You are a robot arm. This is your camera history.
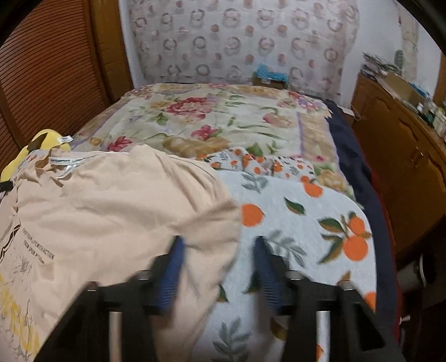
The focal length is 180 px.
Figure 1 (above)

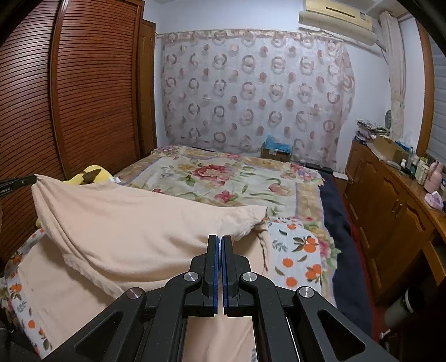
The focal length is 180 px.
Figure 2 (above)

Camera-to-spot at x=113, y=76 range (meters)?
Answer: ~0.9 metres
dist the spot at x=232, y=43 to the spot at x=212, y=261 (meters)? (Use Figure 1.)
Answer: ~1.8 metres
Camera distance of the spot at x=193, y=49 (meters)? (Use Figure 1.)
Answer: ~1.4 metres
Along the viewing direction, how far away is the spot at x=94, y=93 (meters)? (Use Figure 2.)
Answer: ~0.8 metres
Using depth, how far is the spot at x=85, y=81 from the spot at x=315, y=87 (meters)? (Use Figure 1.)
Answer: ~1.8 metres
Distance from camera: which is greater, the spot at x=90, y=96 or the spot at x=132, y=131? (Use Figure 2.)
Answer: the spot at x=132, y=131
